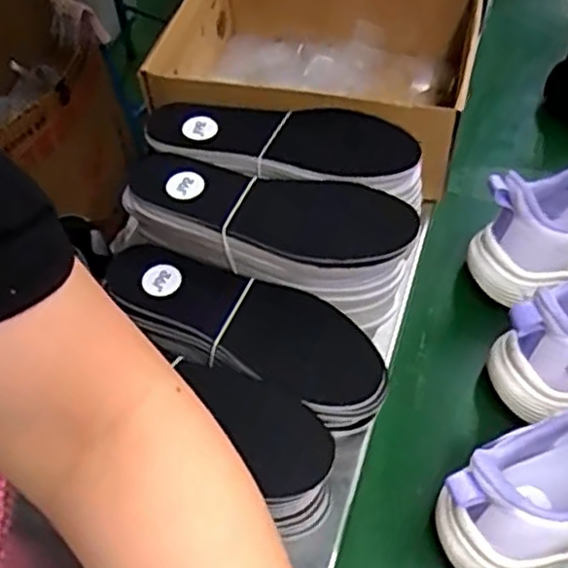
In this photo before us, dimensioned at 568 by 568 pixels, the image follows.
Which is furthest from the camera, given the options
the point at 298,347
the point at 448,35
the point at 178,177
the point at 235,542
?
the point at 448,35

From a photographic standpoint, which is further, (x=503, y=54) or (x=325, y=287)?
(x=503, y=54)

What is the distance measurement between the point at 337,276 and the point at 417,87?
1.053 ft

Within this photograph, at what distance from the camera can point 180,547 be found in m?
0.277

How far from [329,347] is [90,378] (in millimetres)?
221

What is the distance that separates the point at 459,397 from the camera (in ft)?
1.793

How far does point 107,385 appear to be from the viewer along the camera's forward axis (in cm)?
28.2

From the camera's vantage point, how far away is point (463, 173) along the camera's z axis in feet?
2.269

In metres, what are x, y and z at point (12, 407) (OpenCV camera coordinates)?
(-0.096, 0.043, 0.263)

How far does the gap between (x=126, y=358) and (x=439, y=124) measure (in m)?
0.350

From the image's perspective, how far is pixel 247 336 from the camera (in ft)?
1.608

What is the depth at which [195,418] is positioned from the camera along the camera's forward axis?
30.5 cm

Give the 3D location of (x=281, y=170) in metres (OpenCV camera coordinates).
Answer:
(-0.002, -0.083, 0.534)

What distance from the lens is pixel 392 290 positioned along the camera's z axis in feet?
1.732

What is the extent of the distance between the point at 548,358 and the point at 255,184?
234 mm

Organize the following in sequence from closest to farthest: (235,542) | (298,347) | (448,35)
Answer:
(235,542) → (298,347) → (448,35)

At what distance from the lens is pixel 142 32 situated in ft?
6.114

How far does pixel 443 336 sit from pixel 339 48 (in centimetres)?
33.0

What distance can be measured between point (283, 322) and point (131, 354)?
0.206 m

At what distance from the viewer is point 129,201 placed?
1.748ft

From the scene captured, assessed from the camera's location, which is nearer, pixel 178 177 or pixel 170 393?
pixel 170 393

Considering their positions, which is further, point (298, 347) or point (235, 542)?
point (298, 347)

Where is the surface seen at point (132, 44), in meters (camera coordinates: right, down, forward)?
(-0.392, -0.624, 1.901)
